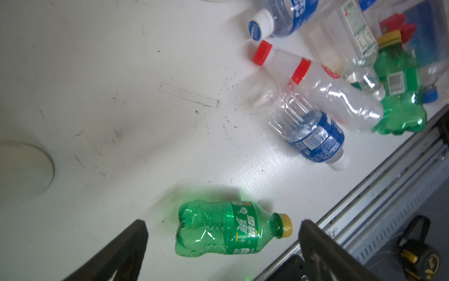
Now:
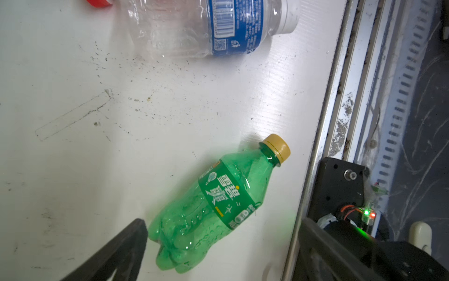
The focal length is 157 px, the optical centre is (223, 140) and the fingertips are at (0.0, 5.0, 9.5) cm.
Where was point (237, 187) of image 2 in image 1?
[255, 231]
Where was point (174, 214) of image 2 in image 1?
[203, 211]
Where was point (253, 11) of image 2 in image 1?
[330, 150]
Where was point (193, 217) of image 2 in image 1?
[216, 225]
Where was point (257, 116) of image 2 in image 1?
[281, 193]
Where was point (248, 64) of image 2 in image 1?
[298, 160]
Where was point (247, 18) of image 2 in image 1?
[324, 150]
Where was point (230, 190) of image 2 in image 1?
[251, 229]
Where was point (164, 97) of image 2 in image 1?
[243, 134]
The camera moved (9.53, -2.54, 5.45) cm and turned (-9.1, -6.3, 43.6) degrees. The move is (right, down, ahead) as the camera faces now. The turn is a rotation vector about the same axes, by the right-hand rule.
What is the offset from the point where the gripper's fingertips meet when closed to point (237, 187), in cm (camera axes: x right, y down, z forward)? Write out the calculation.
Same point in image 1: (255, 231)
Lens distortion: small
With the camera's turn undone = (255, 231) rotated by (9.1, 6.3, -43.6) degrees = (315, 154)
Disparity in x = 315 − 237 = 78 px
Pixels from centre = 315 − 223 = 92 px
Depth = (focal length × move right − pixels from centre × move ahead) ÷ disparity = (157 × 9.53 − 92 × 5.45) ÷ 78 = (1496.21 − 501.4) ÷ 78 = 994.81 ÷ 78 = 12.8 cm
Right of the camera = (x − centre x) × depth ÷ focal length = (237 − 223) × 12.8 ÷ 157 = 1.1 cm
Down from the camera = (y − centre y) × depth ÷ focal length = (187 − 140) × 12.8 ÷ 157 = 3.8 cm
From the fingertips = (right, down, depth) − fingertips = (1.1, 3.8, 12.8) − (0.0, 5.0, 9.5) = (1.1, -1.2, 3.3) cm
Between the fingers? no
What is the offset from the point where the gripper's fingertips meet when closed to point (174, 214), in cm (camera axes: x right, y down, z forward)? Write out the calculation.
Same point in image 1: (203, 211)
Lens distortion: small
With the camera's turn undone = (203, 211) rotated by (9.1, 6.3, -43.6) degrees = (262, 174)
Disparity in x = 262 − 174 = 88 px
Pixels from centre = 262 − 223 = 39 px
Depth = (focal length × move right − pixels from centre × move ahead) ÷ disparity = (157 × 9.53 − 39 × 5.45) ÷ 88 = (1496.21 − 212.55) ÷ 88 = 1283.66 ÷ 88 = 14.6 cm
Right of the camera ≈ -4.6 cm
Down from the camera ≈ 6.5 cm
From the fingertips = (right, down, depth) − fingertips = (-4.6, 6.5, 14.6) − (0.0, 5.0, 9.5) = (-4.6, 1.5, 5.1) cm
Between the fingers? no
